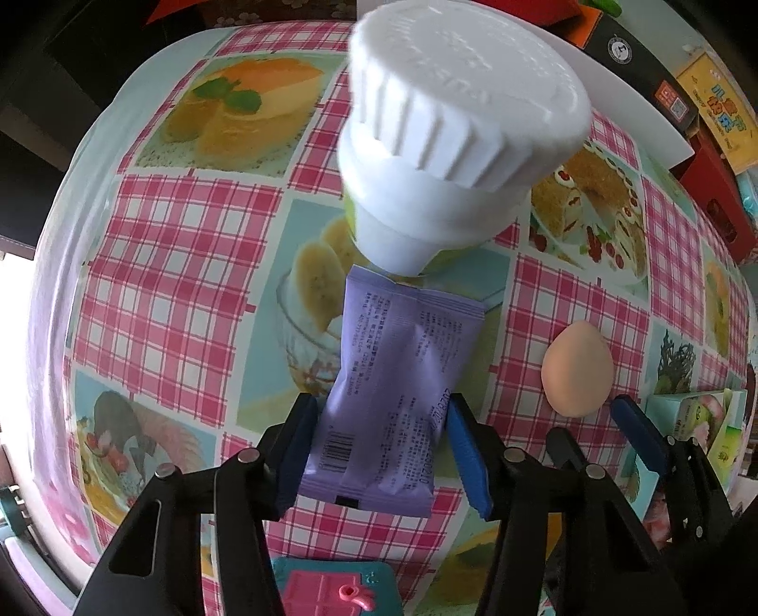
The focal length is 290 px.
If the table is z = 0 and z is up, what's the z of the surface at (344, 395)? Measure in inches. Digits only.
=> 0.6
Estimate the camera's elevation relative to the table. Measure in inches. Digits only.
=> 4.3
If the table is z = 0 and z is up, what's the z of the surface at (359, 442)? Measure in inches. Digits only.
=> 0.7
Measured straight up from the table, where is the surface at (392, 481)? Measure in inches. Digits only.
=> 0.7
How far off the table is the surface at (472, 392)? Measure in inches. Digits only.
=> 0.0
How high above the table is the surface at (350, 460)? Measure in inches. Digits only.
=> 0.7
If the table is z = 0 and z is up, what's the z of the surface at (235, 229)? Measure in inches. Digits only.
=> 0.0
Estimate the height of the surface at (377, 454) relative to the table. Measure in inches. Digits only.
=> 0.7
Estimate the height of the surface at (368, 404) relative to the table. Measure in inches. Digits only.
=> 0.6
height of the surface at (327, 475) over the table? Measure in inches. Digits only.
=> 0.7
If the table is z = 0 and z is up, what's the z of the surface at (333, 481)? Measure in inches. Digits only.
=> 0.7
